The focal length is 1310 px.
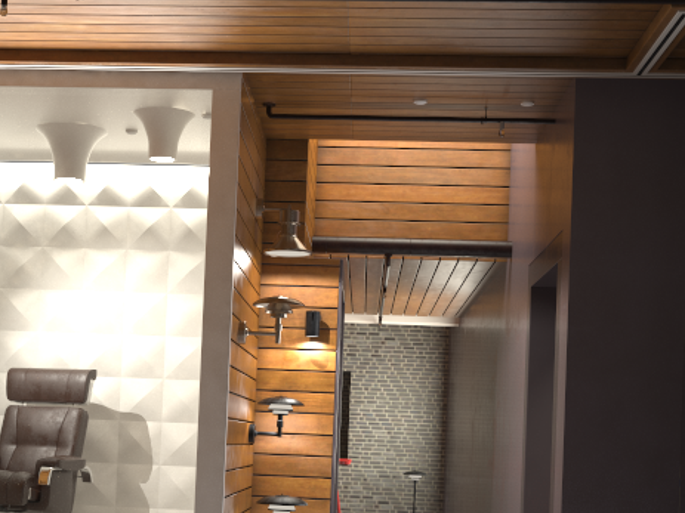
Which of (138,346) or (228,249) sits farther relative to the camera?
(138,346)

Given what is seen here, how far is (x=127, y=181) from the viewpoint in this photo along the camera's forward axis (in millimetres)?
8398

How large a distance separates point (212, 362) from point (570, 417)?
5.95 ft

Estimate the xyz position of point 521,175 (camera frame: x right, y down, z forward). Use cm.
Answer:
(120, -54, 909)

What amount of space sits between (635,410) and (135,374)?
10.5 feet

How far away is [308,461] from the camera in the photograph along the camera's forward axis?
8169 mm

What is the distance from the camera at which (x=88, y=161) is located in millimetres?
8293

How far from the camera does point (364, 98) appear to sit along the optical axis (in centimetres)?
740

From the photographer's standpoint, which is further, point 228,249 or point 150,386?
point 150,386

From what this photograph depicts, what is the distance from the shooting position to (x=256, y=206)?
7.83 m

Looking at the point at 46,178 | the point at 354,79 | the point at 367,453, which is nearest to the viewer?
the point at 354,79

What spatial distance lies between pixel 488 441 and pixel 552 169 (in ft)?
11.5

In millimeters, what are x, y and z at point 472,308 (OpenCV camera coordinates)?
(1240, 503, 12696)

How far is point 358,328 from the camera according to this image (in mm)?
16130

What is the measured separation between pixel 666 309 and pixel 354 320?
7931 millimetres

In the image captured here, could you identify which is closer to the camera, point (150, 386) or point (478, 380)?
point (150, 386)

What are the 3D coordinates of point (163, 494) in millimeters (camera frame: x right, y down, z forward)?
(-1124, 1496, 8107)

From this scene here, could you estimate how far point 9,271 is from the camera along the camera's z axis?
8.31 meters

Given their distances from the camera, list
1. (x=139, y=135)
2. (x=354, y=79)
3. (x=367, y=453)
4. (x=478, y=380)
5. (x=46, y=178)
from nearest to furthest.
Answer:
(x=354, y=79) < (x=139, y=135) < (x=46, y=178) < (x=478, y=380) < (x=367, y=453)

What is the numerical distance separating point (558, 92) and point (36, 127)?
296 cm

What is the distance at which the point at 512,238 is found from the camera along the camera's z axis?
9.45m

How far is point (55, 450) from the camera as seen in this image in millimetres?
7630

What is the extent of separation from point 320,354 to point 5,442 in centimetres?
203
